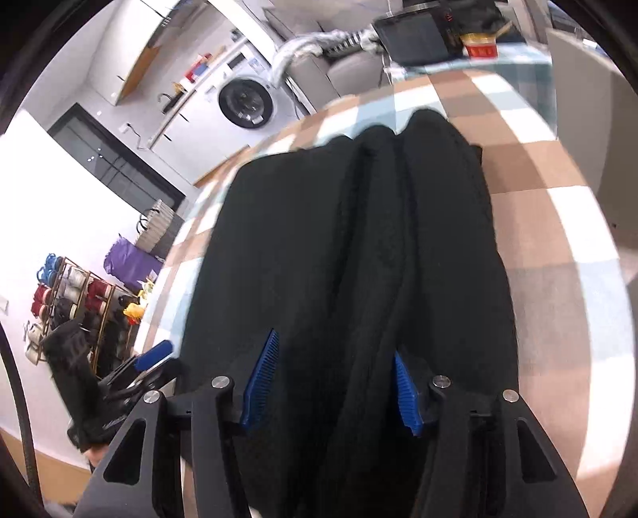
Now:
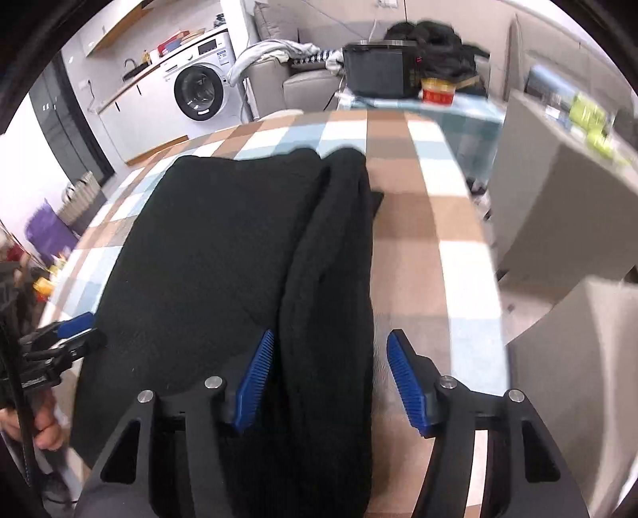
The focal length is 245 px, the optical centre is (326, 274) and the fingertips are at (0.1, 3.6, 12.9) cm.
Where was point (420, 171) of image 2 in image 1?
[504, 122]
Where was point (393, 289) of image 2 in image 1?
[519, 242]
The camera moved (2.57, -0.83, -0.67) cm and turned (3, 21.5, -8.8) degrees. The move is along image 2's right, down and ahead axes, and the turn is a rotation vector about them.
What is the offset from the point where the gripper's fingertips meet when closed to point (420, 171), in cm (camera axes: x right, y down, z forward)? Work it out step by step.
In image 1: (504, 122)
Lens distortion: too large to triangulate
Estimated depth ≈ 23.2 cm
Right of the camera ≈ 10.0 cm
Down from the camera ≈ -11.0 cm
Offset = (right, down, depth) − fingertips = (10.0, -11.0, 23.2) − (0.1, 3.6, 12.9) = (9.9, -14.6, 10.3) cm
Would closing now pinch that exact spot? no
